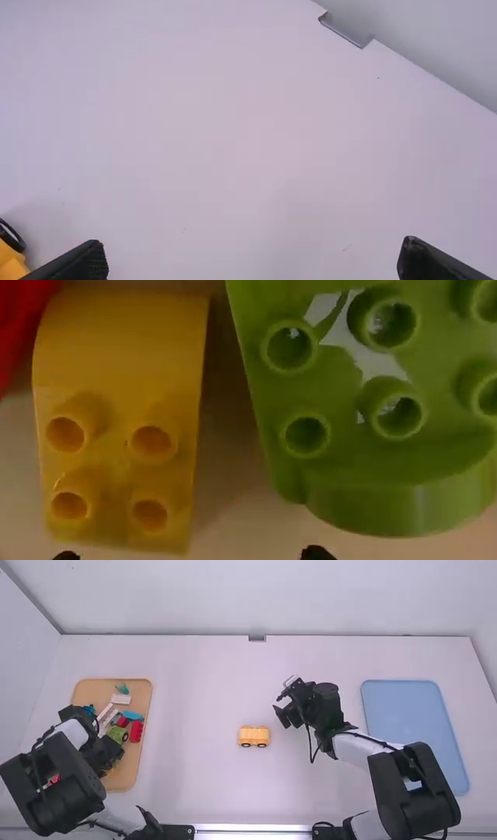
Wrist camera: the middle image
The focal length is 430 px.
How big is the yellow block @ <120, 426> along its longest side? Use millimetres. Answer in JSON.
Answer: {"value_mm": 55}
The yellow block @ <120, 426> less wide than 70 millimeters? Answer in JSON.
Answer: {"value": true}
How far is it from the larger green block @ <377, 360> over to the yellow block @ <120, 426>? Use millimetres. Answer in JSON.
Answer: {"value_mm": 48}
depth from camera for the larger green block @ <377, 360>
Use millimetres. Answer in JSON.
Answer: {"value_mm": 74}
